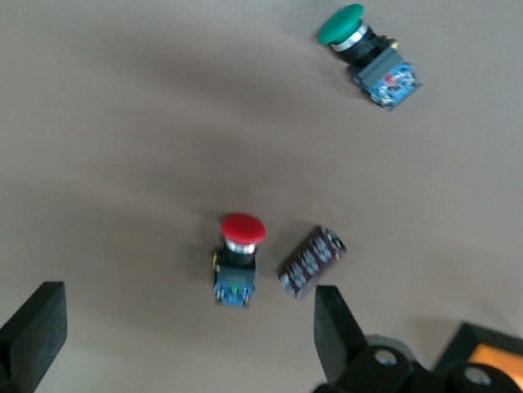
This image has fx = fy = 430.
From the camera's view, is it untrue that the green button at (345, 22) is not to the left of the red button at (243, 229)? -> no
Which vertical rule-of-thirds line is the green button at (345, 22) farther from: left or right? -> left
